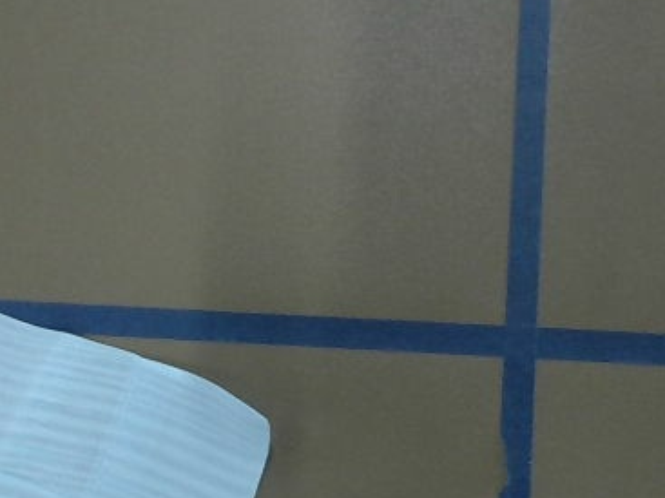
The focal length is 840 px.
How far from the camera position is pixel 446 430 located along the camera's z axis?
253 millimetres

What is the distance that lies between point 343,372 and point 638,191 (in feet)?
0.355

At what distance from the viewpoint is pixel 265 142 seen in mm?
278

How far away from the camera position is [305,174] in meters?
0.274

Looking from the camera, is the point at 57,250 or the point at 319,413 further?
the point at 57,250

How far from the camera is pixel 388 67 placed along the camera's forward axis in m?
0.277

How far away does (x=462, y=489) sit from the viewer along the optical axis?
24.9cm

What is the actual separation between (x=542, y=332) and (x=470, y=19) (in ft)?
0.343

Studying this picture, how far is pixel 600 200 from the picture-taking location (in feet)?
0.858

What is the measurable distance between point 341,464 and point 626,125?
0.139m

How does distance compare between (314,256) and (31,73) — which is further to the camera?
(31,73)

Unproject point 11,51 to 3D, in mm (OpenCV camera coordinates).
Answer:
(-109, -67, 295)

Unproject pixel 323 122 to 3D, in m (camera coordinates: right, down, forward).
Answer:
(-0.003, -0.041, 0.276)

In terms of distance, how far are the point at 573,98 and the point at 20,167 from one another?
0.598 ft

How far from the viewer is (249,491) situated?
25.5 cm

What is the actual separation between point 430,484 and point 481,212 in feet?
0.283

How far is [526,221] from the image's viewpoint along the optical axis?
26.3 cm

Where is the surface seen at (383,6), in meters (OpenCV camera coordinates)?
(0.017, -0.079, 0.282)

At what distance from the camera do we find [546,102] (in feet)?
0.884
